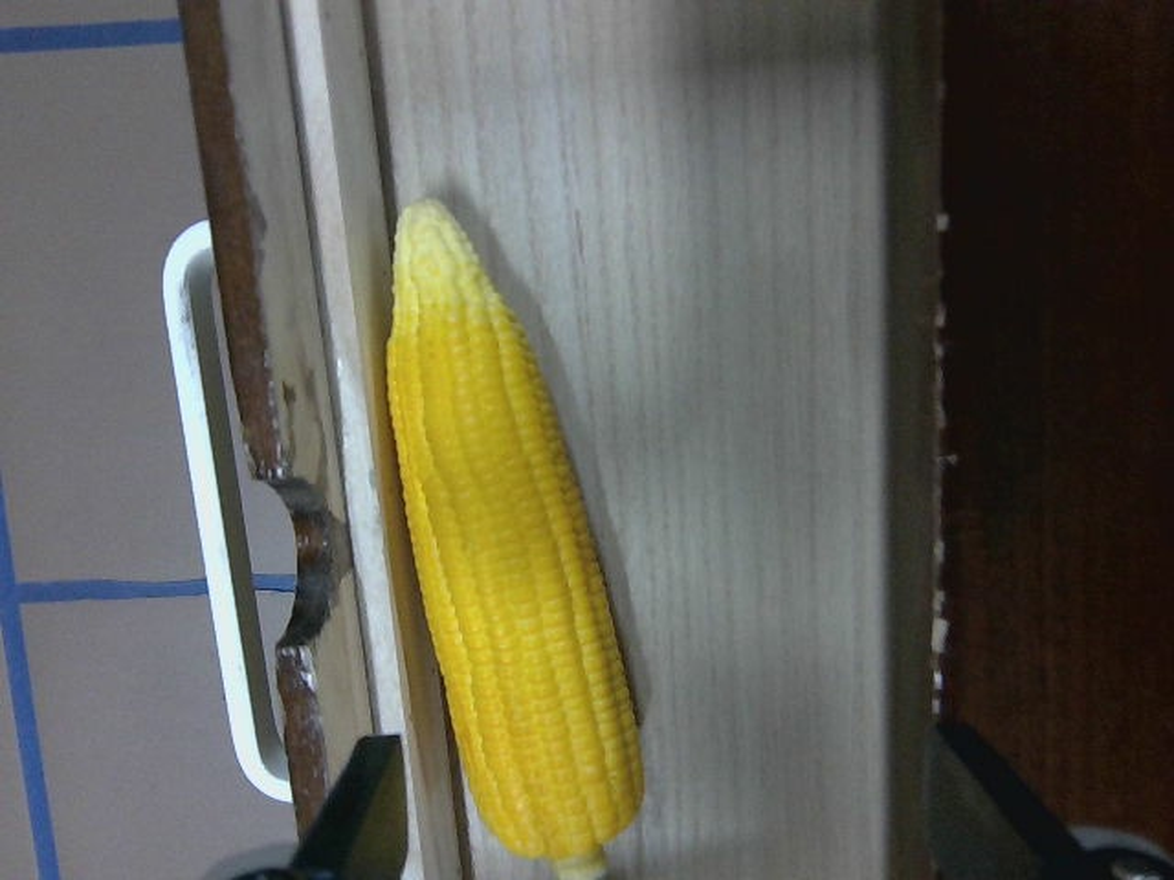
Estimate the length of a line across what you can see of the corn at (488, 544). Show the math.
True span ~ 3.6 cm
Endpoints: (414, 562), (587, 520)
Span in pixels = sqrt((587 - 414)**2 + (562 - 520)**2) = 178 px
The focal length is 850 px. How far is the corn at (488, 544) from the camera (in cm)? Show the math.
Depth = focal length * true span / span in pixels = 850 * 3.6 / 178 = 17.2 cm
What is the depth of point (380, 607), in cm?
17.1
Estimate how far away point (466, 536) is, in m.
0.169
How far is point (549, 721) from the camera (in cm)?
17.8
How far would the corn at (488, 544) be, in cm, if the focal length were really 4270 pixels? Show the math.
Depth = focal length * true span / span in pixels = 4270 * 3.6 / 178 = 86.4 cm
